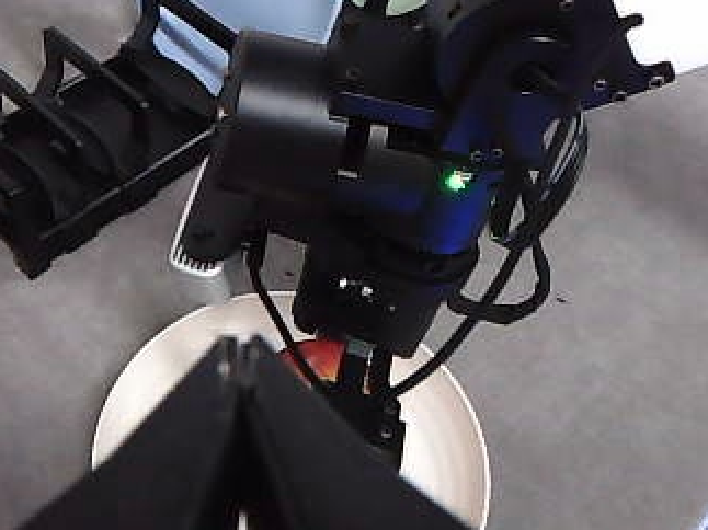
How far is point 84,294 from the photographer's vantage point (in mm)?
594

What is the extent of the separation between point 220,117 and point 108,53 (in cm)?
39.6

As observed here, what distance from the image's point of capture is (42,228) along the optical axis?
588 mm

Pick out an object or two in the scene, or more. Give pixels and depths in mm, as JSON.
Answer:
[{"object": "cream plate", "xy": [454, 441], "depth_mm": 554}, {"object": "black rack", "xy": [60, 145], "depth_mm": 634}]

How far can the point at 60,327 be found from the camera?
0.578 metres

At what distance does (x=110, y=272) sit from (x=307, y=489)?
534 millimetres

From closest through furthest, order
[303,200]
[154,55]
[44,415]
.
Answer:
[303,200], [44,415], [154,55]

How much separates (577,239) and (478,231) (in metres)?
0.282

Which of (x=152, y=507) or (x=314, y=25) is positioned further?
(x=314, y=25)

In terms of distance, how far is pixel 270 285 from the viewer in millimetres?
614

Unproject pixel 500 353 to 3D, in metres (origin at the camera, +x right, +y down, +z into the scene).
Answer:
(0.084, 0.051, 0.601)

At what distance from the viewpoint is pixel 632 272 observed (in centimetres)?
64.8

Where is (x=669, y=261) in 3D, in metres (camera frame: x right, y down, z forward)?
(0.196, -0.004, 0.656)

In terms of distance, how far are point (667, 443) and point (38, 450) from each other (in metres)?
0.340

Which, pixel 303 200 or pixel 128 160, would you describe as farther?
pixel 128 160

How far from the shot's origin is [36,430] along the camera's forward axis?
53.8 cm

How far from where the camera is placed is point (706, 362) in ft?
2.009

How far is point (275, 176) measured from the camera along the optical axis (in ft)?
1.212
